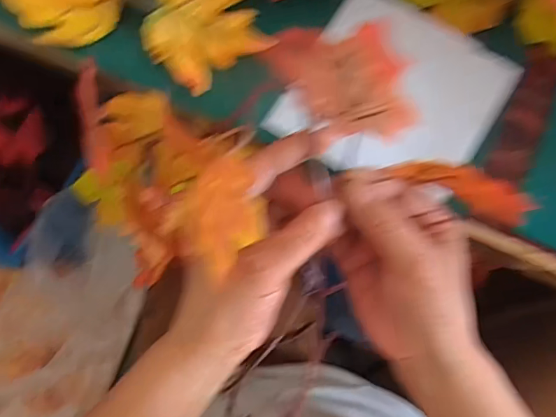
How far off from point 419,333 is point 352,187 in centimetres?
9.0

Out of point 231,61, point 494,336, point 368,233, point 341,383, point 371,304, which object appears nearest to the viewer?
point 368,233

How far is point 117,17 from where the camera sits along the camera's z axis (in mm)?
348

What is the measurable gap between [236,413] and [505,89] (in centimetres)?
32.2

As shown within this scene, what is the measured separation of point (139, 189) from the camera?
32.7cm

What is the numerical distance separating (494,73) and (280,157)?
201mm

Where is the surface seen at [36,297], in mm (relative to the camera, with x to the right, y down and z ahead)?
(-357, 131, 658)

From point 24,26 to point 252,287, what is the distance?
270 mm

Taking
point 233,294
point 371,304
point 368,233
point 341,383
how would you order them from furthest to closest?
point 341,383 → point 371,304 → point 368,233 → point 233,294

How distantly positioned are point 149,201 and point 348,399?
0.25 metres

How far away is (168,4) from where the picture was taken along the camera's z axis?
0.34 meters

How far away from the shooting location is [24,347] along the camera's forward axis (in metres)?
0.68

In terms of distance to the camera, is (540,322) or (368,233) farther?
(540,322)

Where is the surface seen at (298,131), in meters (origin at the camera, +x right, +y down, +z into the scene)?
(0.011, -0.042, 0.249)

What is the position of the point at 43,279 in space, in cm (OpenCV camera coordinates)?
(-34.5, 10.4, 65.3)

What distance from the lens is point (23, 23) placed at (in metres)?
0.33

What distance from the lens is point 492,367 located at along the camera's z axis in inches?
10.90

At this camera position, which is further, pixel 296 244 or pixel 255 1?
pixel 255 1

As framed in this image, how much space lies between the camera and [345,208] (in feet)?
0.84

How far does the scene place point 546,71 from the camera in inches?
14.27

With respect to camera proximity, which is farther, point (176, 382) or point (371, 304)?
point (371, 304)

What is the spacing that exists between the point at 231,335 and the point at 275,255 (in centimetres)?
4.9

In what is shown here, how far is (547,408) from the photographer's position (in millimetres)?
542
